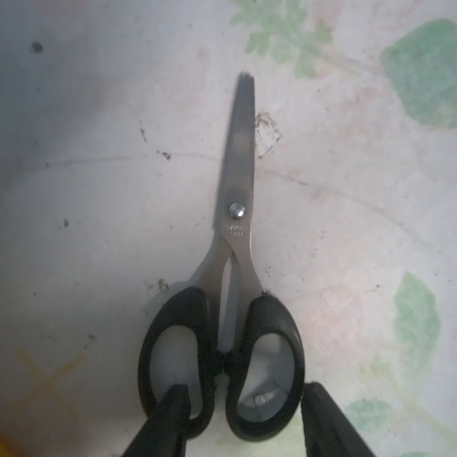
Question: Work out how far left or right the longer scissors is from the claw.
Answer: 2 centimeters to the left to line up with the longer scissors.

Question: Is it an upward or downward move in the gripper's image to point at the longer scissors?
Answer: Head up to aim at the longer scissors.

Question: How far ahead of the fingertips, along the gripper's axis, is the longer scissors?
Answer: Looks like 1 centimeter.

